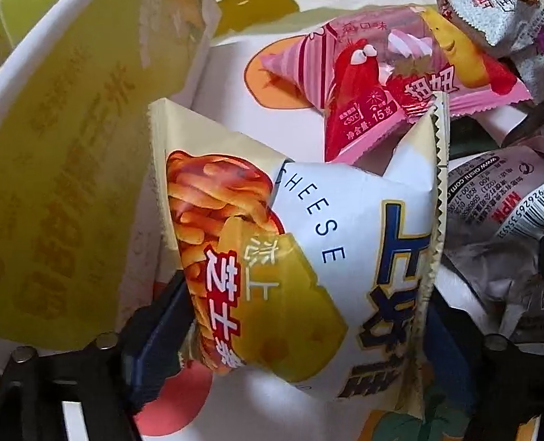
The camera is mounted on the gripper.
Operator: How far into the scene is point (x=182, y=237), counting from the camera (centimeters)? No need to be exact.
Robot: Close to 9 cm.
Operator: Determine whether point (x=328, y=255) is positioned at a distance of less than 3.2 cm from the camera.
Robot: no
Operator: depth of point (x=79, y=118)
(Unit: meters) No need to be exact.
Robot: 0.10 m.
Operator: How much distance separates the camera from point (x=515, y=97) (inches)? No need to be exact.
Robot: Close to 5 in.
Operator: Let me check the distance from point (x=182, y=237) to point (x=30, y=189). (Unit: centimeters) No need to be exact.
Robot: I get 5 cm.
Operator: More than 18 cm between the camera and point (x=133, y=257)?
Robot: no
